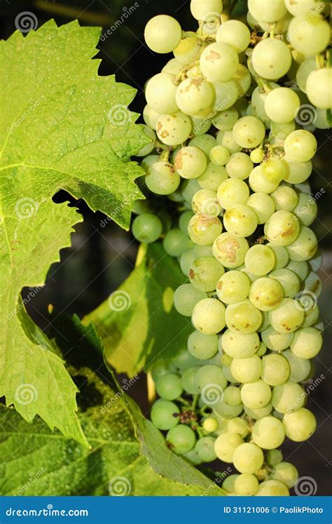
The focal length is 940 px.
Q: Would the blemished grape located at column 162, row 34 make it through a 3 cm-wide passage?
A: Yes.
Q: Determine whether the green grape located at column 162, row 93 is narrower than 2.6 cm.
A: Yes.
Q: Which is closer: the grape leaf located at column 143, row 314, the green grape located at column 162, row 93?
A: The green grape.
